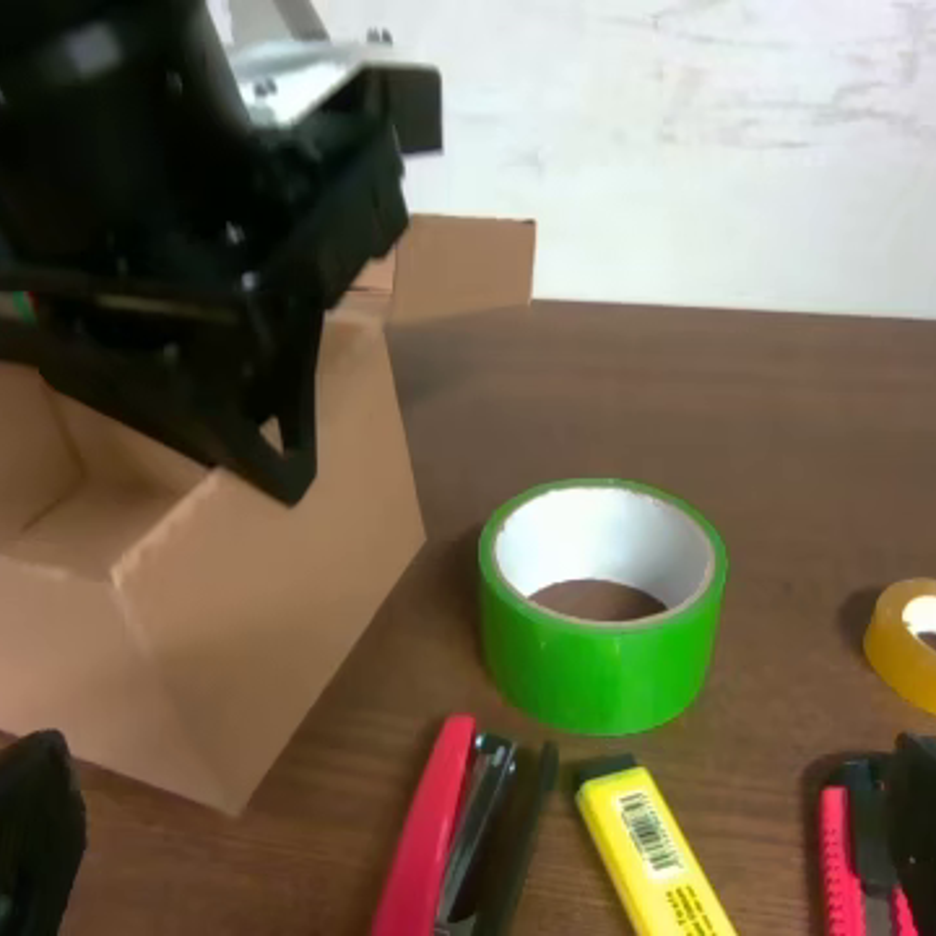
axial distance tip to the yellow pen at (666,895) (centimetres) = 9
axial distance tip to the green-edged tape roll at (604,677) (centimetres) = 15
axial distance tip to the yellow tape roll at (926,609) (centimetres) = 20
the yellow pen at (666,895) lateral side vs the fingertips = right
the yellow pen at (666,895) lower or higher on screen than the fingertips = lower
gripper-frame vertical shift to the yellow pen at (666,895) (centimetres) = 13 down
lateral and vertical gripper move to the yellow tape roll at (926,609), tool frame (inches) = 7 right, 5 down
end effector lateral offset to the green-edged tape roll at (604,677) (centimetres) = 4 right
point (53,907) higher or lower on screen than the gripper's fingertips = lower
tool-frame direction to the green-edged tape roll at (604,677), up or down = down
